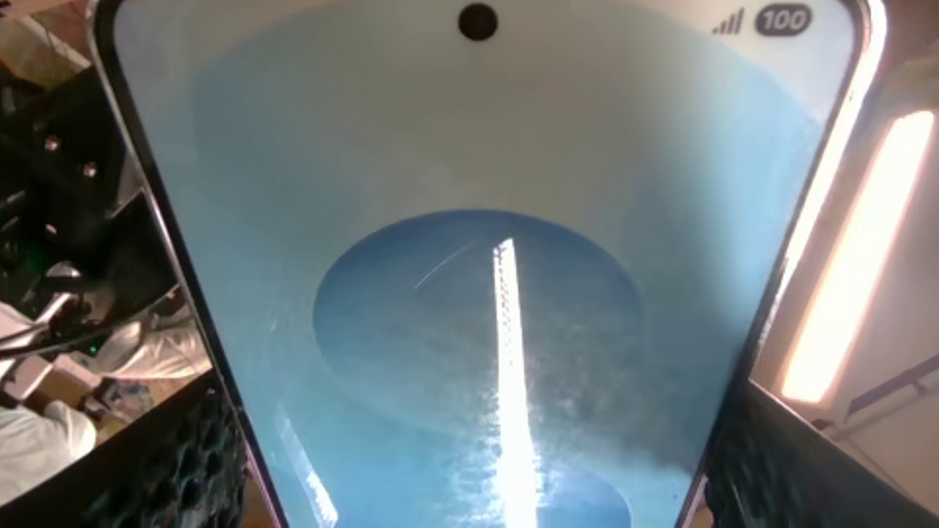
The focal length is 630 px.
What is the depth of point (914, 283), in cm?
219.9
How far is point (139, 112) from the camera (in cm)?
6.2
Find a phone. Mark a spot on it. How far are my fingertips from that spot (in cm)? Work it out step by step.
Where the fingertips would meet: pixel (472, 403), depth ≈ 9.5 cm
Phone: pixel (488, 147), depth ≈ 6.3 cm
Ahead = object depth - fingertip depth = 6.3 - 9.5 = -3.2 cm
Right of the fingertips ≈ 0.2 cm
Down from the fingertips ≈ -3.7 cm
Total distance = sqrt(ahead^2 + right^2 + down^2) = sqrt((-3.2)^2 + 0.2^2 + (-3.7)^2) = 4.9 cm
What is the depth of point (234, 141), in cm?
6.4
